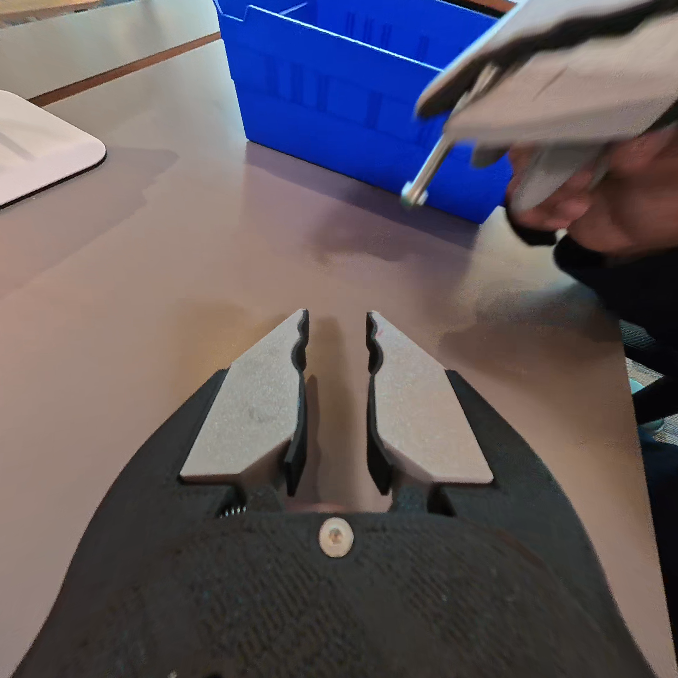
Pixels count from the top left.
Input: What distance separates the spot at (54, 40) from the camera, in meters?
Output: 0.357 m.
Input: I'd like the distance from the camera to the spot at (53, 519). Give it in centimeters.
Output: 12.8 cm.
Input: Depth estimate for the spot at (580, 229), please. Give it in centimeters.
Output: 18.3 cm.
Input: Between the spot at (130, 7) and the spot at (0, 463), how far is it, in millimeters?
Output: 679 mm.
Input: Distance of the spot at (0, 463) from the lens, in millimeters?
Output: 136 mm.
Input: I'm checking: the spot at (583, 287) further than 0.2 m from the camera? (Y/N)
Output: Y.
